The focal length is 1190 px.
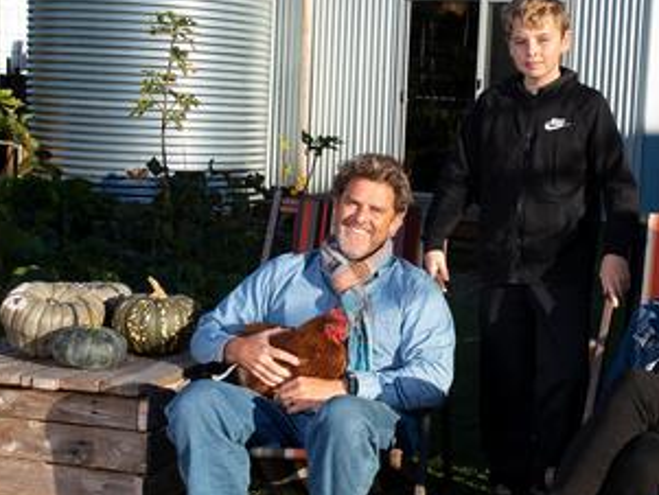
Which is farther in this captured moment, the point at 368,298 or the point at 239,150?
the point at 239,150

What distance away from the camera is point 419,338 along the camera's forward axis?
348 cm

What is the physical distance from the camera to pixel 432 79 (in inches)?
467

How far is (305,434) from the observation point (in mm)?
3213

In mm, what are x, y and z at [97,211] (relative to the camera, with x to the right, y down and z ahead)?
(-1339, -210, 6924)

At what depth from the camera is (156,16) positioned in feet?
29.0

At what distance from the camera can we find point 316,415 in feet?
10.5

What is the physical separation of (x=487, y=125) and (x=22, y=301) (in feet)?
5.32

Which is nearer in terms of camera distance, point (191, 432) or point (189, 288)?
point (191, 432)

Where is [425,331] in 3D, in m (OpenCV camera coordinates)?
(0.28, 0.25, 3.48)

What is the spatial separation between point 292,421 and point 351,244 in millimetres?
557

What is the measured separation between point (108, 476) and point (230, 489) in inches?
20.0

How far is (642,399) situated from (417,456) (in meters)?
0.70

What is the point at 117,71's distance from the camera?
9.08 m

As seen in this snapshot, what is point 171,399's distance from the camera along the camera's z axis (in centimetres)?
342

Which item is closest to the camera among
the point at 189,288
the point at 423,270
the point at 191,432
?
the point at 191,432

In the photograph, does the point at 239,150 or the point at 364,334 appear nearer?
the point at 364,334

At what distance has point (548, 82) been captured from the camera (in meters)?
3.84

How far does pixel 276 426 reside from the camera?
3375 millimetres

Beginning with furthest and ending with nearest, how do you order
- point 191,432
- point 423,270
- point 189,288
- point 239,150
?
point 239,150
point 189,288
point 423,270
point 191,432

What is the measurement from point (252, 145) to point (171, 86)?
4.51 ft

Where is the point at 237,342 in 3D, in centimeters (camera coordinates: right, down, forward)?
(-26, 27, 341)

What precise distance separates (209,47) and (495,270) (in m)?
6.10
